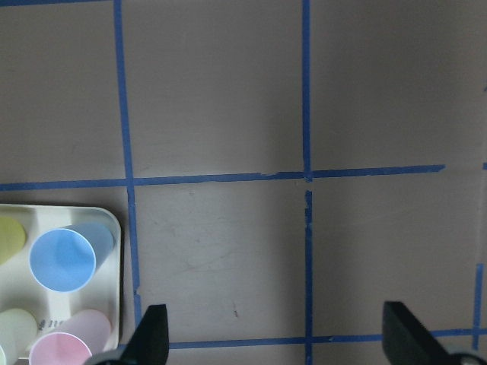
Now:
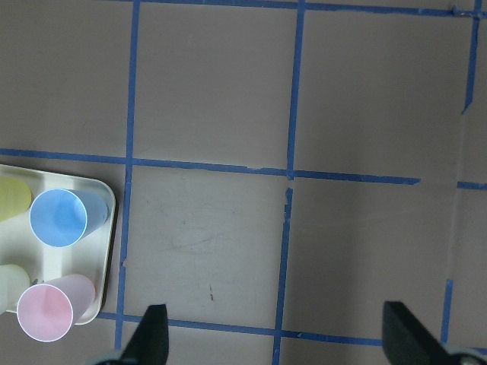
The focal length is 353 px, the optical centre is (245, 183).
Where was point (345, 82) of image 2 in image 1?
[358, 69]
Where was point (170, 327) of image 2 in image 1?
[197, 349]
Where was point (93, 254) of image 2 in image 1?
[103, 286]
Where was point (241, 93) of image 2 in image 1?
[245, 92]
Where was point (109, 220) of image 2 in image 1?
[116, 248]
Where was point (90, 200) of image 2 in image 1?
[93, 232]
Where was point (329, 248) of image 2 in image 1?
[355, 248]
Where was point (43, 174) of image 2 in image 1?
[35, 208]
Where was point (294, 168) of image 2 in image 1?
[312, 169]
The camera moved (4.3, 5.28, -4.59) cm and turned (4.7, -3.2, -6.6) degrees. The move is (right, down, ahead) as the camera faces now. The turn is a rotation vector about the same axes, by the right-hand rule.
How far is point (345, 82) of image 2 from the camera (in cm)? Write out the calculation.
In image 1: (358, 69)
Lens distortion: small
Without the rotation = (358, 69) rotated by (-4.7, 3.2, 6.6) degrees = (388, 113)
Disparity in x = 388 - 345 = 43 px
Pixels from centre = 388 - 245 = 143 px
Depth = (focal length * move right - pixels from centre * move ahead) / disparity = (353 * 4.3 - 143 * (-4.59)) / 43 = (1517.9 - (-656.37)) / 43 = 2174.27 / 43 = 50.6 cm
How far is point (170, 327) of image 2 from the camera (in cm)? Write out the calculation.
In image 1: (197, 349)
Lens distortion: small
Without the rotation = (197, 349) rotated by (-4.7, 3.2, 6.6) degrees = (194, 378)
Disparity in y = 378 - 327 = 51 px
Pixels from centre = 378 - 183 = 195 px
Depth = (focal length * move down - pixels from centre * move ahead) / disparity = (353 * 5.28 - 195 * (-4.59)) / 51 = (1863.84 - (-895.05)) / 51 = 2758.89 / 51 = 54.1 cm
